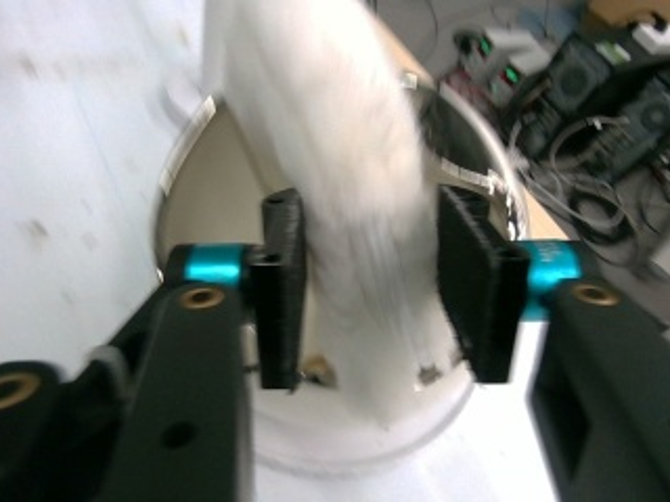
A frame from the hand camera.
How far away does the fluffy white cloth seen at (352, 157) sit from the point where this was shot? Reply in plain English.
About 10.6 cm from the camera.
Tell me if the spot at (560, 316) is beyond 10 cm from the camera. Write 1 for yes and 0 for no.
0
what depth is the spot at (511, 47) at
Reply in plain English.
Maybe 153.9 cm.
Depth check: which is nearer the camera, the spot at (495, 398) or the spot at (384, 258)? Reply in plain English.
It looks like the spot at (384, 258) is nearer.
